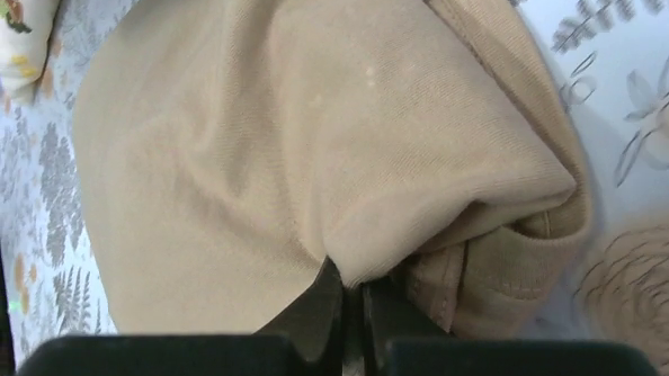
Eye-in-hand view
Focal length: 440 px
Question: So is the tan cloth located at (282, 115) left of the fingers, or right of them?
Answer: left

Question: Would the tan cloth located at (282, 115) remain out ahead of the end effector after it moves 3 in forward? (Y/N)
Answer: N

Question: Estimate how far the fabric located at (26, 25) sits to the left or right of the gripper tips. [inches]
Answer: 11.9 left

